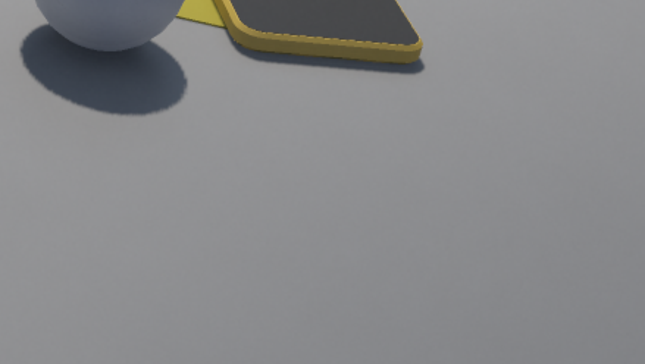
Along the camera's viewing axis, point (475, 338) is 0.66 metres out.
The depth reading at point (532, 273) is 0.70 metres.
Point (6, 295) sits 0.62 metres from the camera.
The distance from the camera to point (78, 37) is 0.75 metres.
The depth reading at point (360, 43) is 0.80 metres.
